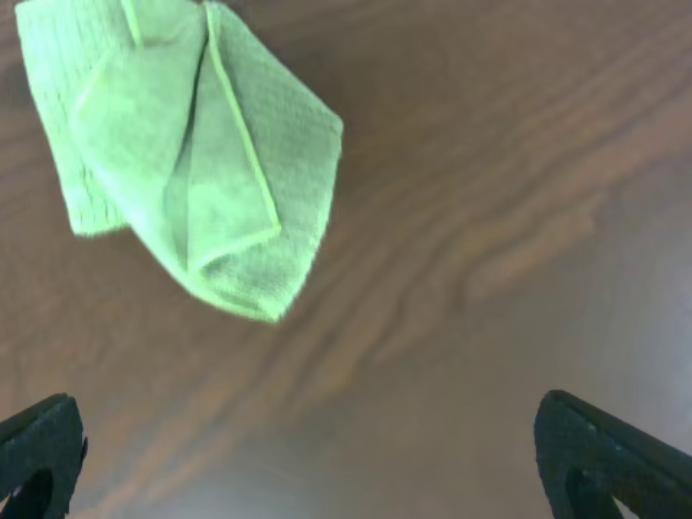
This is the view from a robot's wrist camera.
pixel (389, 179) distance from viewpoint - 11.9 in
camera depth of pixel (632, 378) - 11.6 in
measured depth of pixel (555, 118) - 12.7 in
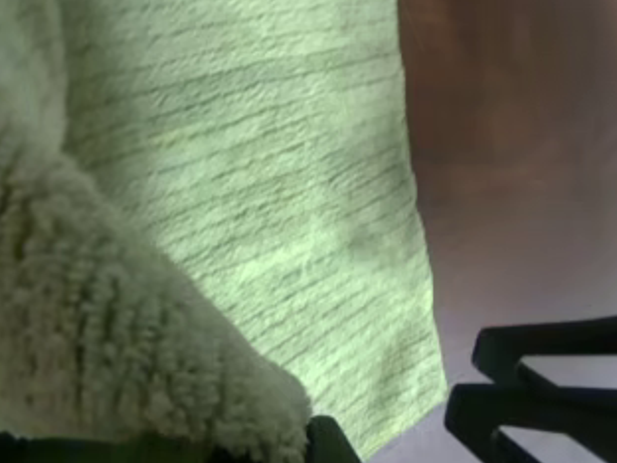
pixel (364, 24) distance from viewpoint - 9.5 in
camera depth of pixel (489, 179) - 13.2 in
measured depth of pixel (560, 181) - 15.8 in
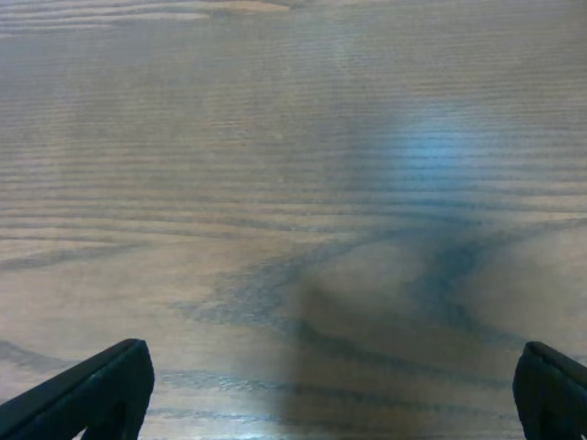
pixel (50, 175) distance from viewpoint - 10.4 in
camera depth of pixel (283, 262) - 8.4 in
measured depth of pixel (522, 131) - 8.7 in
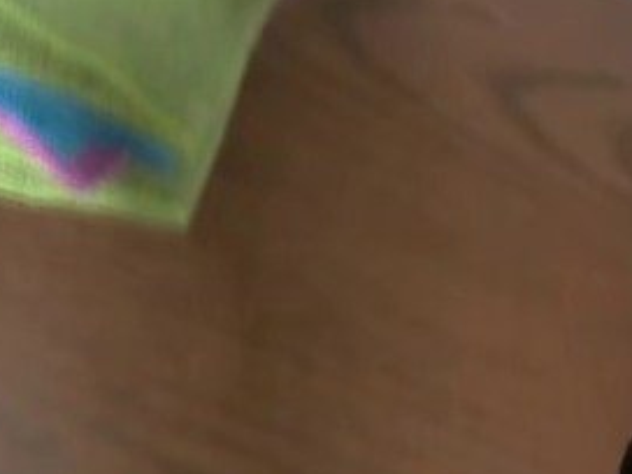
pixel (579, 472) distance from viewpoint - 17.2 in
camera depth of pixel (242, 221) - 14.5 in
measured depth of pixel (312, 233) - 15.1 in
